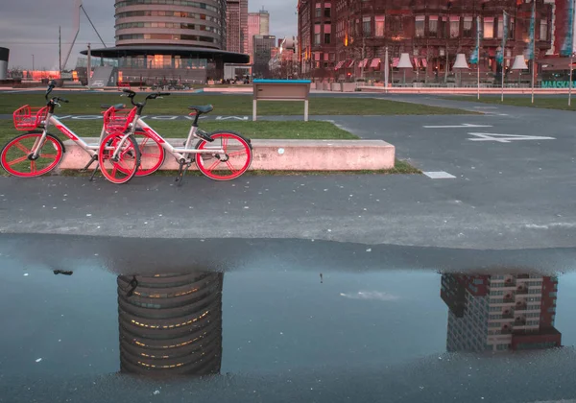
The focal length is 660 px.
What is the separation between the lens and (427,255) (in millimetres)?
5793

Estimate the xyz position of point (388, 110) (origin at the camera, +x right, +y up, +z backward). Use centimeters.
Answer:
(427, 387, -2809)

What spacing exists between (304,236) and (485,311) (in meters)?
2.41

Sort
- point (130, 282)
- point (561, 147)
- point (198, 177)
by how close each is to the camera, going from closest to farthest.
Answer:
point (130, 282) < point (198, 177) < point (561, 147)

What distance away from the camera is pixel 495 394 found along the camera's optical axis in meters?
3.23

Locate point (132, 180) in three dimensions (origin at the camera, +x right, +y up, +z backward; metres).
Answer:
(-2.23, 0.30, -9.49)

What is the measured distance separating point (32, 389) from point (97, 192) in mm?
5699

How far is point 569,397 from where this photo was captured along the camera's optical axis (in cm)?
320

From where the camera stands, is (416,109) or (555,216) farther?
(416,109)

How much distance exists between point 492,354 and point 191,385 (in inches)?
66.6

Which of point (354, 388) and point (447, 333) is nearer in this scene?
point (354, 388)

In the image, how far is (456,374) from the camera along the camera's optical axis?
11.4ft

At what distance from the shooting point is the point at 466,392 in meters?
3.25

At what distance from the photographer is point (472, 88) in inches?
2864

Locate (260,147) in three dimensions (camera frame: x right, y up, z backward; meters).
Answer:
(-0.43, 0.85, -10.31)

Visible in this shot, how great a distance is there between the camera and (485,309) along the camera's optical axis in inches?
175

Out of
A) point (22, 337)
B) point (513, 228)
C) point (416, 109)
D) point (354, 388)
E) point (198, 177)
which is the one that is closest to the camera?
point (354, 388)

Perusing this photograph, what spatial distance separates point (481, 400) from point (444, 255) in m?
2.70

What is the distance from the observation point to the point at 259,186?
30.2 ft

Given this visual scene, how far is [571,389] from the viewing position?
129 inches

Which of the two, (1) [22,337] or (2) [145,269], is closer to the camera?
(1) [22,337]

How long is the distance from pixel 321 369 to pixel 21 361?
164cm

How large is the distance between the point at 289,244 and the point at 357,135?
9921 millimetres
